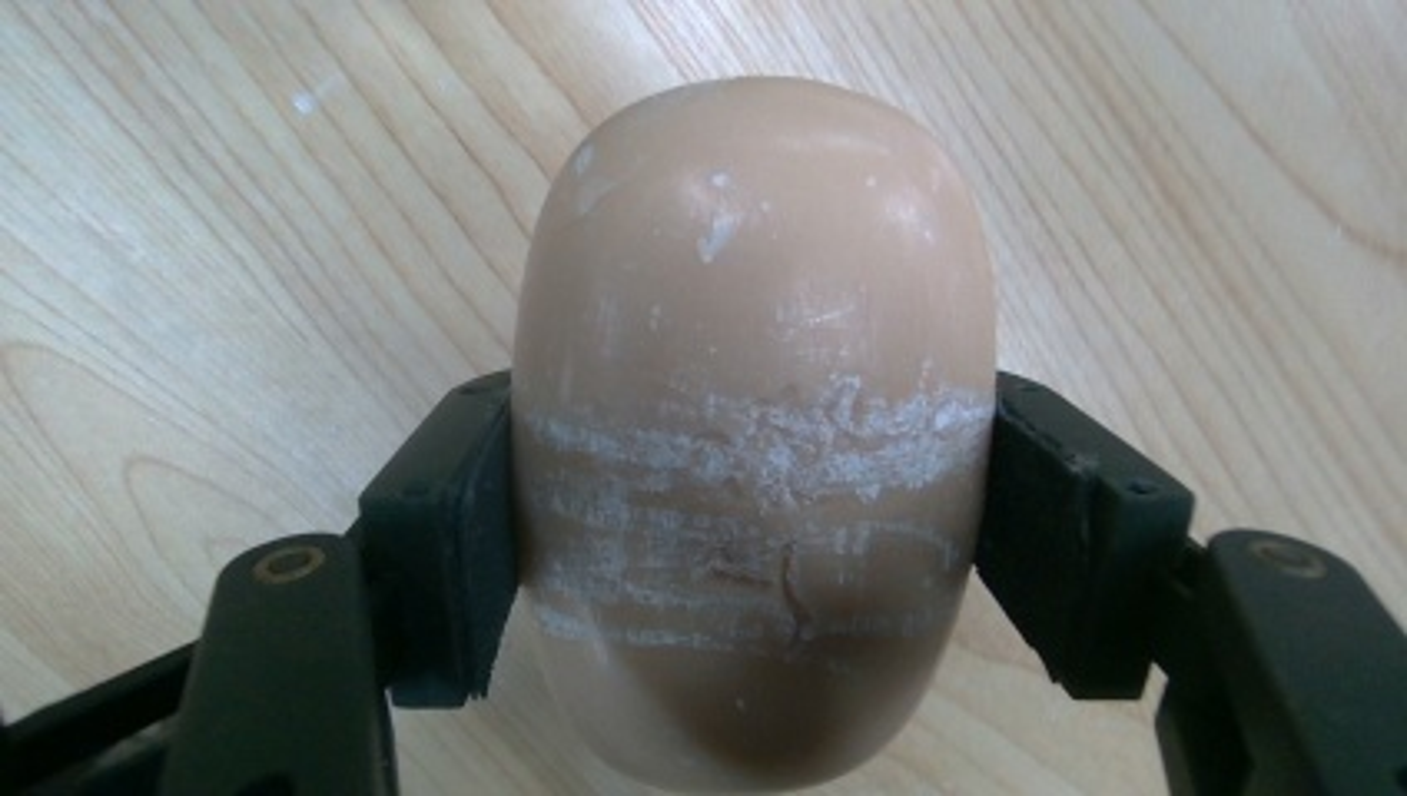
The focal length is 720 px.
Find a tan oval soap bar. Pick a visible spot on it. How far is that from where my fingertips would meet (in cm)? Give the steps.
Where the fingertips would meet: at (758, 453), depth ≈ 11.2 cm
Tan oval soap bar: at (754, 366), depth ≈ 6.3 cm
Ahead = object depth − fingertip depth = 6.3 − 11.2 = -4.9 cm
Right of the fingertips ≈ -0.4 cm
Down from the fingertips ≈ -1.1 cm
Distance = √(ahead² + right² + down²) = √((-4.9)² + (-0.4)² + (-1.1)²) = 5.0 cm
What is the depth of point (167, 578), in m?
0.15
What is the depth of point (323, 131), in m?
0.13
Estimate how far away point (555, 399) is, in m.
0.07
